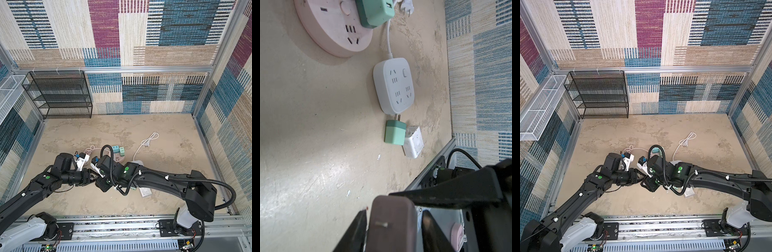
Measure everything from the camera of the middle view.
**At what distance from the camera does the spot at (294, 31) appear? Reply in plain English.**
It's roughly 16.9 centimeters from the lens.

**When you look at this photo, can you tell me which of the two, the white charger near (413, 142) or the white socket block near (394, 87), is positioned farther away from the camera that took it? Reply in plain English.**
The white charger sits farther back.

**From the camera's point of view, which is nearer: the loose green charger near (395, 135) or the pink plug near (392, 225)? Reply in plain English.**
The pink plug is in front.

